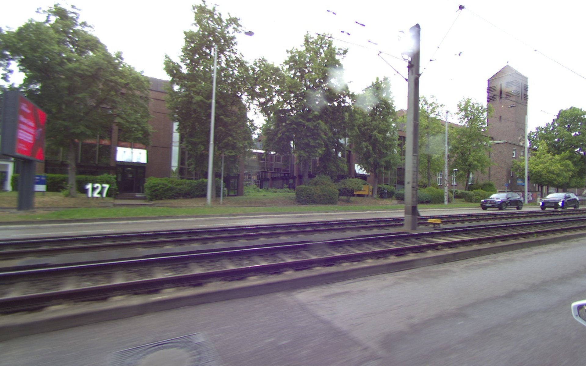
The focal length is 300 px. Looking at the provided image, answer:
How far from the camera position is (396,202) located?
28.2 meters

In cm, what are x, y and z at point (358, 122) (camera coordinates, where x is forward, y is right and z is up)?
(3146, 662, 635)

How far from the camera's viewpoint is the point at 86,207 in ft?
52.7

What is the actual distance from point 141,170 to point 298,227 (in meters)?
28.7

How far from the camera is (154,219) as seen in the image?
15.7 m

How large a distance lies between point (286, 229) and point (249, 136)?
15115mm

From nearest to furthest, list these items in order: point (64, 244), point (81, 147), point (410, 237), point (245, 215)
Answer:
point (64, 244) < point (410, 237) < point (245, 215) < point (81, 147)

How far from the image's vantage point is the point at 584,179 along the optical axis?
7922 centimetres

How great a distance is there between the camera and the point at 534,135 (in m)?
57.3

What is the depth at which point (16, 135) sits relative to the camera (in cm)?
1348

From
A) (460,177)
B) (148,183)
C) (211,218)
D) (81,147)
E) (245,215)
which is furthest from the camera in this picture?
(460,177)

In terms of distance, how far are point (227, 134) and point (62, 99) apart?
998 cm

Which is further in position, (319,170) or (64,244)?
(319,170)

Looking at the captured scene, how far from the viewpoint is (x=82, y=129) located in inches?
748

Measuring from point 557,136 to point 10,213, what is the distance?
69124mm

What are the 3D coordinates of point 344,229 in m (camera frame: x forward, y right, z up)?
(10.31, 1.68, -1.46)

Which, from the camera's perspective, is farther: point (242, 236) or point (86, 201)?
point (86, 201)

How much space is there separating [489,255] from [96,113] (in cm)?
2299

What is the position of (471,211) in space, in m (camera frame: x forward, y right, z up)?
(17.41, 10.22, -1.48)

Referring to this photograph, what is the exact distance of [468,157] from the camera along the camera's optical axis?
41580 mm

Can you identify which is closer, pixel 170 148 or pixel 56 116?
pixel 56 116

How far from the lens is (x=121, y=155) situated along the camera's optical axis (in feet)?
88.6

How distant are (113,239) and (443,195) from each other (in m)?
32.2
